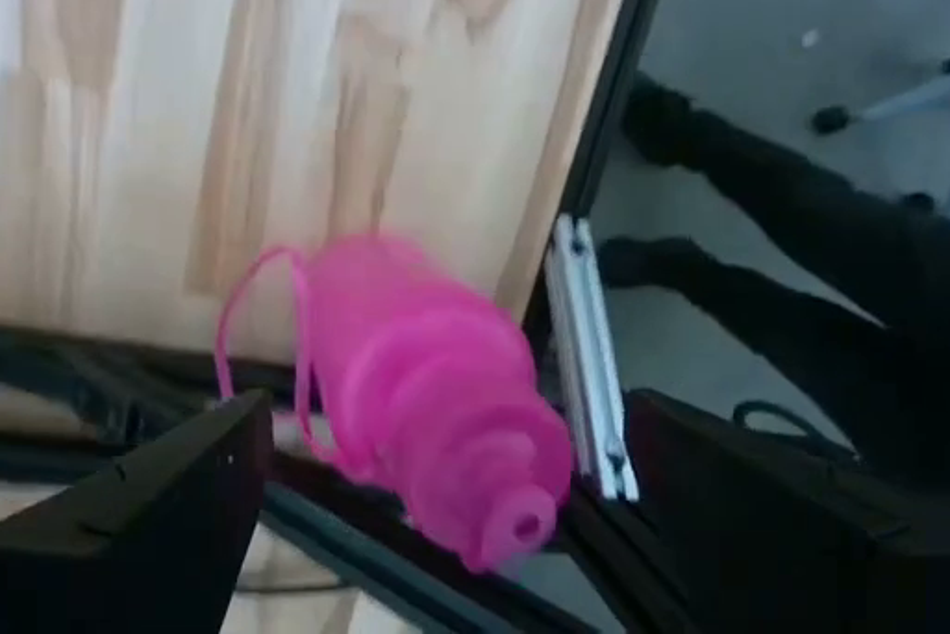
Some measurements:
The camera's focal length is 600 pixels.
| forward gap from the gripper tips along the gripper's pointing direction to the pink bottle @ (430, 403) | 5 centimetres |
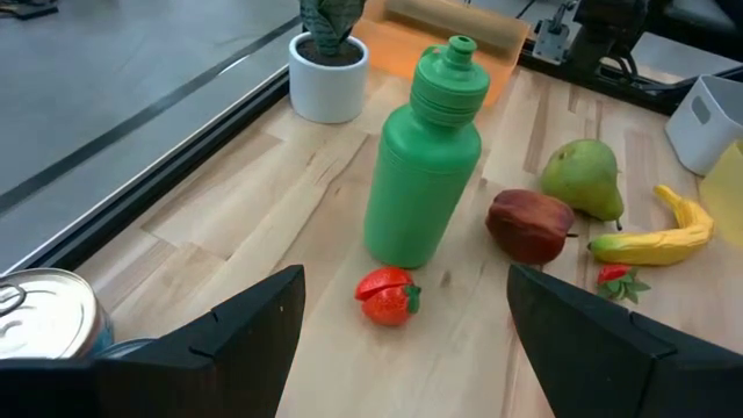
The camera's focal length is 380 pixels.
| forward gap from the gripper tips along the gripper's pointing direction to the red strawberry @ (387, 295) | 15 centimetres |
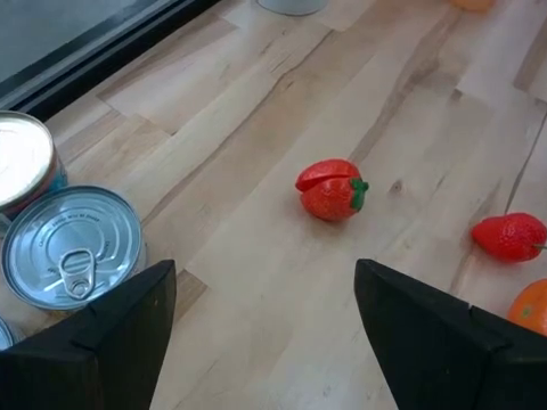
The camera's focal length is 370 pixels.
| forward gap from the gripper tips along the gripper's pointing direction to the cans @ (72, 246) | 11 centimetres |
